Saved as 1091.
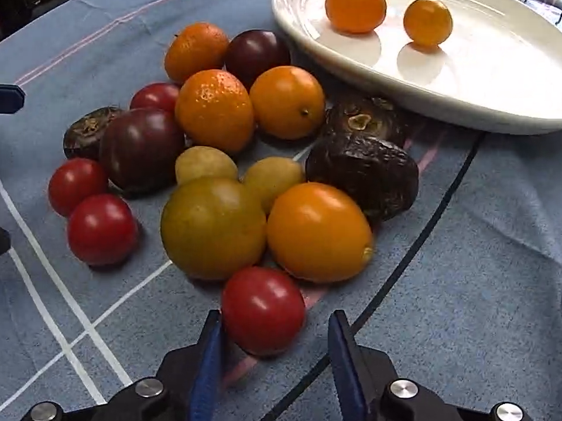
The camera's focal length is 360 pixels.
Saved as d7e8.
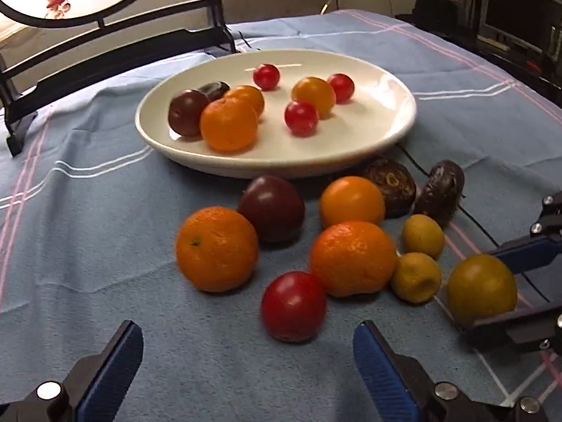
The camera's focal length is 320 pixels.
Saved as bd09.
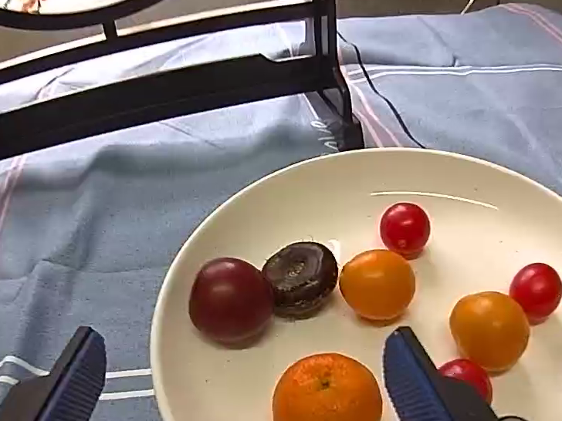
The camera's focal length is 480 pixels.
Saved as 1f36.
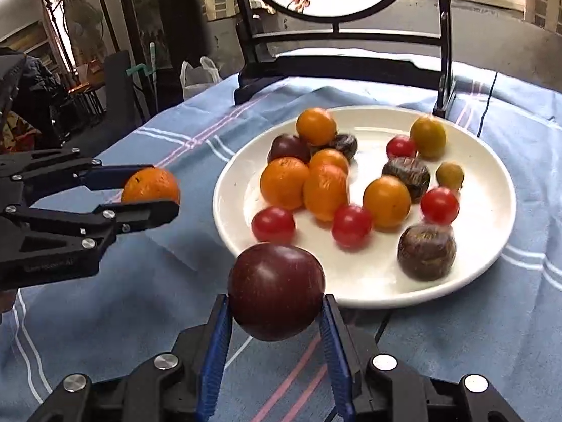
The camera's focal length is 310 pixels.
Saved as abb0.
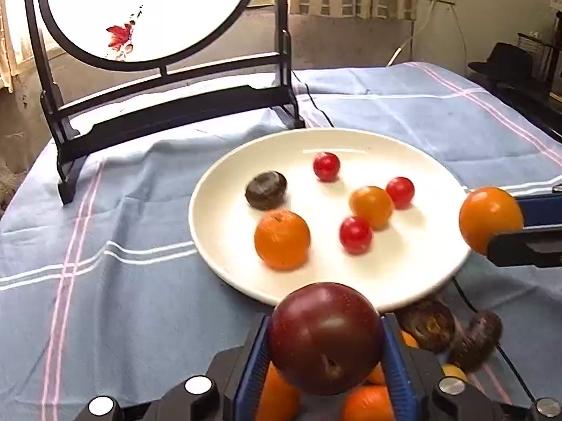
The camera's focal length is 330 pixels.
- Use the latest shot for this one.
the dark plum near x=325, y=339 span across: 39 mm
